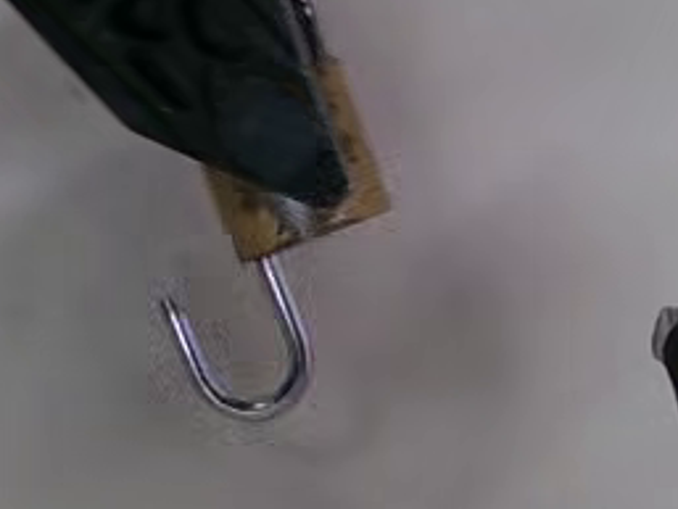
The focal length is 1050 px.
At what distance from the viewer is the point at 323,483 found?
14.9 centimetres

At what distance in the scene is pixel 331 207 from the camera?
13.2cm

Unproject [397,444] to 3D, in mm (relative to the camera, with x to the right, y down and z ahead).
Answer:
(8, 28, 153)

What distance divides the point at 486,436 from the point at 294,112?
0.058m

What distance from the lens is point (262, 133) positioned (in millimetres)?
129

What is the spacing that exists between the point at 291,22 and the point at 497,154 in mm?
64

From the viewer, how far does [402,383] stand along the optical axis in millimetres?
157

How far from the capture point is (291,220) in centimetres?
14.1

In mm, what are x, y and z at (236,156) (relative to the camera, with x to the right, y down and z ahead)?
(-13, -12, 130)

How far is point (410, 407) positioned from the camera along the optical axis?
0.155m

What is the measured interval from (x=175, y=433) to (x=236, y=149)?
0.140 ft

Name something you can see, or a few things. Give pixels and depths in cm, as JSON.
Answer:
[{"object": "brass padlock", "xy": [360, 180], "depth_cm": 14.2}]

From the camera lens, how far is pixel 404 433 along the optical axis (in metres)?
0.154

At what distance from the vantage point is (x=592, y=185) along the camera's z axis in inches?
7.16
